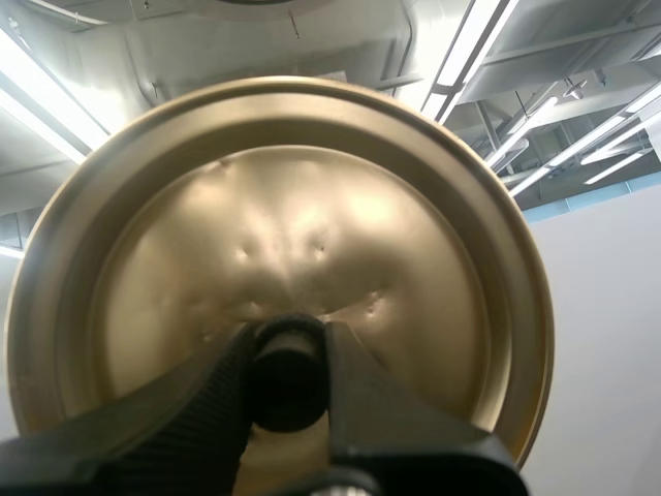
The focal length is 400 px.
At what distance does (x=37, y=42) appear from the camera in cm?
205.0

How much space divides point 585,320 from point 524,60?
264.7 cm

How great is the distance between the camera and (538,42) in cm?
253.2

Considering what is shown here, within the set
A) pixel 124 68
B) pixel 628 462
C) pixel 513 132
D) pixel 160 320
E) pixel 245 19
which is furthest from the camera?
pixel 513 132

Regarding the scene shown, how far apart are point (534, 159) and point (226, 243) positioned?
19.362 feet

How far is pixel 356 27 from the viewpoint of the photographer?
81.32 inches

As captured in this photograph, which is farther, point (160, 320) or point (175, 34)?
point (175, 34)

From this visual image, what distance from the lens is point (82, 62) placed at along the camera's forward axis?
6.788ft

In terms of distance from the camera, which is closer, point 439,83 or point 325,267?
point 325,267

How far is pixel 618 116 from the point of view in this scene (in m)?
4.16

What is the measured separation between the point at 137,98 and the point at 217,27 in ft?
1.88

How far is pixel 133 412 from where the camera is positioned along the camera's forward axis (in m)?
0.07

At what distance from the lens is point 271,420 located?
0.376ft

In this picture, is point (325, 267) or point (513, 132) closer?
point (325, 267)

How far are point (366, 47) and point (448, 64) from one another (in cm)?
45.4

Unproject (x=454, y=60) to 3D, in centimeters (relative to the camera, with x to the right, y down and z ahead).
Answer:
(60.8, -96.9, 207.2)

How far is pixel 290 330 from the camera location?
0.13m

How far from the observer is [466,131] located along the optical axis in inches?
183.78

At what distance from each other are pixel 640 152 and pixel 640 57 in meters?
2.79

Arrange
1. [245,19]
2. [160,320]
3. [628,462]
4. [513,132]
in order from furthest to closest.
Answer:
1. [513,132]
2. [245,19]
3. [628,462]
4. [160,320]

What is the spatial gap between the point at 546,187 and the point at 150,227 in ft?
19.83

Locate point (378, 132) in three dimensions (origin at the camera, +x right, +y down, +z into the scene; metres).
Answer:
(0.014, -0.040, 0.142)

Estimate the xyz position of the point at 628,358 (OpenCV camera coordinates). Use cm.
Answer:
(43.9, 16.8, 60.1)
